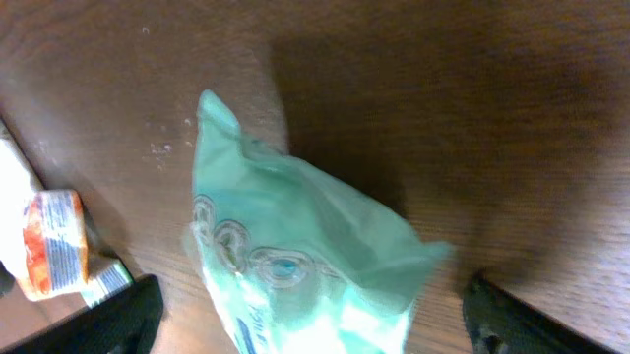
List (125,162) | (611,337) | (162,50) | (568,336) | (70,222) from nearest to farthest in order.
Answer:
(568,336), (611,337), (162,50), (125,162), (70,222)

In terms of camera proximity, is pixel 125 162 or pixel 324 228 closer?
pixel 324 228

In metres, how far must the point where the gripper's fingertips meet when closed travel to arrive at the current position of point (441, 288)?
0.043

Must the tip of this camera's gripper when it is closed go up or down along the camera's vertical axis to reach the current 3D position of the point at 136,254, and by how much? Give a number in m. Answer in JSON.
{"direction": "down", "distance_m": 0.023}

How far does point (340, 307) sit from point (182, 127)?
0.097 meters

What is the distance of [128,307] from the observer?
3.00 inches

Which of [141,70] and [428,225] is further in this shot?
[141,70]

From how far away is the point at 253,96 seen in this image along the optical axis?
0.107 metres

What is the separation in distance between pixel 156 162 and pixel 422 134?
0.132 meters

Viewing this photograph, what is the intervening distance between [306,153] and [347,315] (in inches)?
1.99

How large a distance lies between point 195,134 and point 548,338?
0.128 m

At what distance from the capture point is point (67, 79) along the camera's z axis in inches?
6.57

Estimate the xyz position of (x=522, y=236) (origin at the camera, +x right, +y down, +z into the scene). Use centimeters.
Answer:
(5.4, 1.6, 8.2)

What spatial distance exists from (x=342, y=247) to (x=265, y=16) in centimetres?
6.8

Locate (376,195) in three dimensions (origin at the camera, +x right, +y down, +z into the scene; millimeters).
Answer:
(20, 6, 100)

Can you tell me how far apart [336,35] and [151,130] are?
105mm

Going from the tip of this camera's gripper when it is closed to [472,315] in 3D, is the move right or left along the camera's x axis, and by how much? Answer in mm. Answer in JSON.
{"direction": "right", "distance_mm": 45}

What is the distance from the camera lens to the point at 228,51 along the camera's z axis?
0.339ft

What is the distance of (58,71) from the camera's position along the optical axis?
0.551ft

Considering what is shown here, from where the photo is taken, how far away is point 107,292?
0.826 feet

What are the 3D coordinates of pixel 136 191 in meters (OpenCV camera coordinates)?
(-0.103, 0.009, 0.186)

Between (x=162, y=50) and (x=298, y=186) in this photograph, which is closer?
(x=298, y=186)

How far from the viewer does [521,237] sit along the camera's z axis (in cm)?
8.2

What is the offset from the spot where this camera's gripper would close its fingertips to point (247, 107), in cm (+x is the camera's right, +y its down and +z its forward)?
(-2.2, -5.8, 1.6)

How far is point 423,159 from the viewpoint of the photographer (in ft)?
0.283

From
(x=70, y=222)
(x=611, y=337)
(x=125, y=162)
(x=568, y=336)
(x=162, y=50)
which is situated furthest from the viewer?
(x=70, y=222)

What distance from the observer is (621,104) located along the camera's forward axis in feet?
0.199
